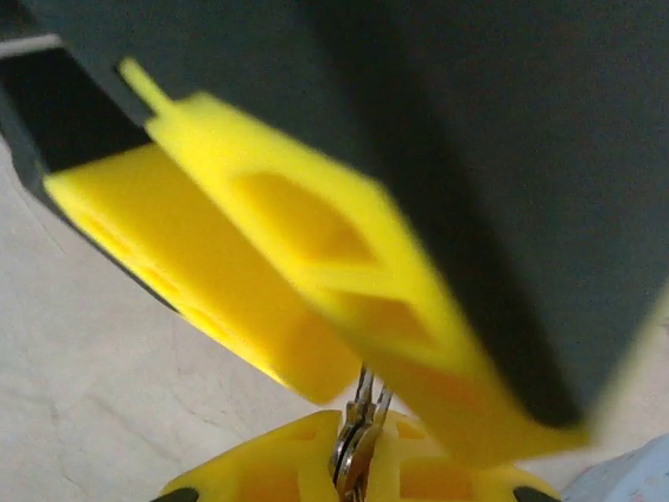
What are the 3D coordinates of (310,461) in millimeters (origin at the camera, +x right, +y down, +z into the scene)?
(-4, 32, 71)

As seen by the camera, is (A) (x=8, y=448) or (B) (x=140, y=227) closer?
(B) (x=140, y=227)

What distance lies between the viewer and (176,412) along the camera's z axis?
0.895 ft

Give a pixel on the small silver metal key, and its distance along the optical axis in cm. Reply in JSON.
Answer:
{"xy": [352, 453], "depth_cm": 7.3}

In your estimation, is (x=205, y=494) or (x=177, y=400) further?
(x=177, y=400)

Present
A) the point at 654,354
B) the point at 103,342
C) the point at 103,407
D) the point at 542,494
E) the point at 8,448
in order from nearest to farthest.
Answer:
the point at 542,494 < the point at 8,448 < the point at 103,407 < the point at 103,342 < the point at 654,354

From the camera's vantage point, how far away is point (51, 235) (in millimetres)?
316

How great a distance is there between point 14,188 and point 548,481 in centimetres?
43.4

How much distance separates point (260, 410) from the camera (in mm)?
290

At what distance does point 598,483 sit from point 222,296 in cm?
31.1

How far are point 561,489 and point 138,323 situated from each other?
1.046 ft

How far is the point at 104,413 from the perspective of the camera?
0.260 metres

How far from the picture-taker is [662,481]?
0.267 meters

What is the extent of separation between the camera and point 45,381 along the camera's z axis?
0.260 meters

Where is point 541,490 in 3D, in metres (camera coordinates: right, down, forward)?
(0.028, 0.032, 0.061)

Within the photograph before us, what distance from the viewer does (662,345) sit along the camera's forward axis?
47.2cm

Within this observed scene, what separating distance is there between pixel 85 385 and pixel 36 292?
70 mm

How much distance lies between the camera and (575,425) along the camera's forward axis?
40mm
